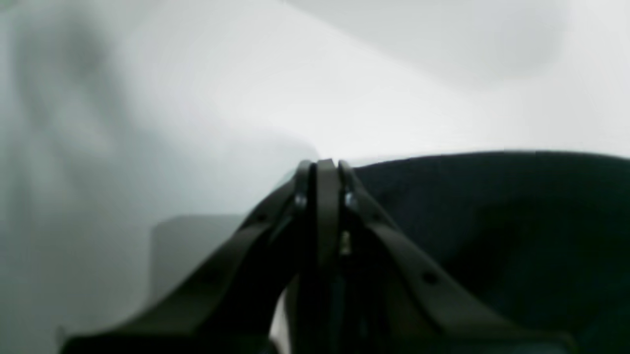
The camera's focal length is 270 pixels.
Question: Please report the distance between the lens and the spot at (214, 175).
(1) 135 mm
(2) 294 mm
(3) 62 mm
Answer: 1

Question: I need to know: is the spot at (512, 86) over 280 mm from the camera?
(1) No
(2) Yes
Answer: 1

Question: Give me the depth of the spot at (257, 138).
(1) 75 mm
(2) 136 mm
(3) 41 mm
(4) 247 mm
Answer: 2

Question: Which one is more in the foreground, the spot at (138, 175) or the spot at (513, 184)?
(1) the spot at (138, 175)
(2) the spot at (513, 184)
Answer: 2

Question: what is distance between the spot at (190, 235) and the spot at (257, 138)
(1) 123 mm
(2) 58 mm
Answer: 2

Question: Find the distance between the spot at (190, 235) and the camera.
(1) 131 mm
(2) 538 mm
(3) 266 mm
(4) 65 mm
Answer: 1

